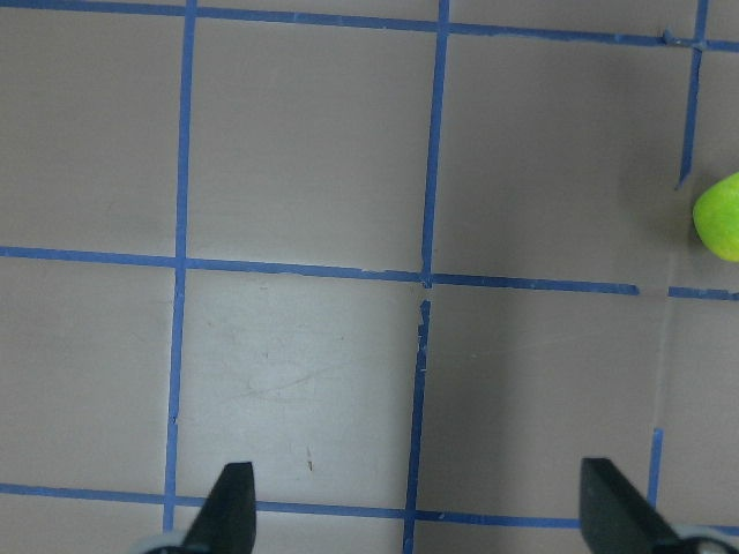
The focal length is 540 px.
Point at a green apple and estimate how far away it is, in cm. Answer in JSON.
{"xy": [717, 207], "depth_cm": 47.2}
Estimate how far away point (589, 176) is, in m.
0.514
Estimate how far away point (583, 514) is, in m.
0.143
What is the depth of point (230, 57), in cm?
50.8
